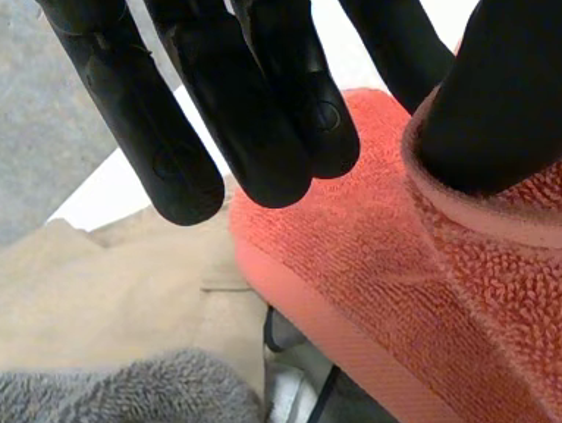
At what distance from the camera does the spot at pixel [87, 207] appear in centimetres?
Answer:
I'd estimate 62.2 cm.
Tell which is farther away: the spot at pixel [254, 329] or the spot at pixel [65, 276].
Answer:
The spot at pixel [65, 276] is the more distant one.
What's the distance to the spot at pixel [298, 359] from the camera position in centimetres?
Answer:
Estimated at 25.6 cm.
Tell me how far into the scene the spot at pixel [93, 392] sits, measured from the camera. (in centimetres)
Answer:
Somewhere near 18.4 cm.
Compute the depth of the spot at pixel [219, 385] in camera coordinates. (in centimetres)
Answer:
The camera is 20.8 cm from the spot at pixel [219, 385].
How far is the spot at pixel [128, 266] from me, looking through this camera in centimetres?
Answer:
The depth is 33.0 cm.
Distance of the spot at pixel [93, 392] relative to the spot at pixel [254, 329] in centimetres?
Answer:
The distance is about 7.1 cm.
